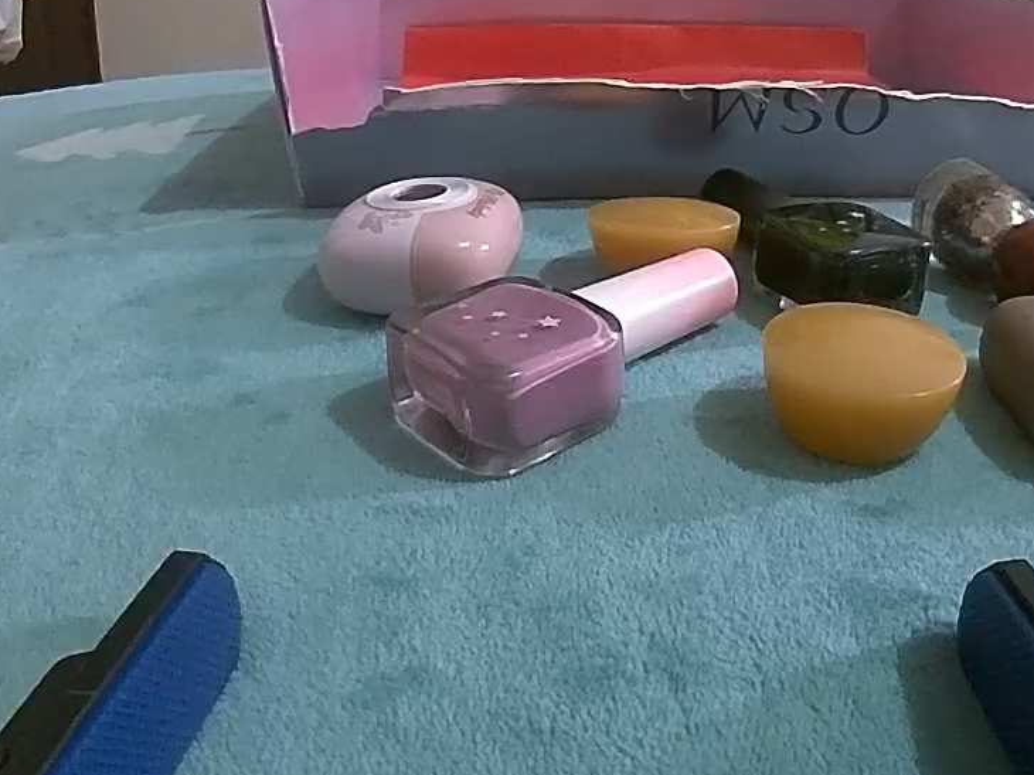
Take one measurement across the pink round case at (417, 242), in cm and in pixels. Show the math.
Real size ~ 5.0 cm
Endpoints: (317, 272), (521, 212)
Apparent size = sqrt((521 - 317)**2 + (272 - 212)**2) = 213 px
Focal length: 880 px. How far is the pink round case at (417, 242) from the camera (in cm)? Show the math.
Depth = focal length * real size / apparent size = 880 * 5.0 / 213 = 20.7 cm
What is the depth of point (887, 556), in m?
0.124
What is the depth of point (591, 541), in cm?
12.8
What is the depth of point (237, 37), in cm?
133.5
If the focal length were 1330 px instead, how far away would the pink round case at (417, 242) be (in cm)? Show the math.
Depth = focal length * real size / apparent size = 1330 * 5.0 / 213 = 31.2 cm
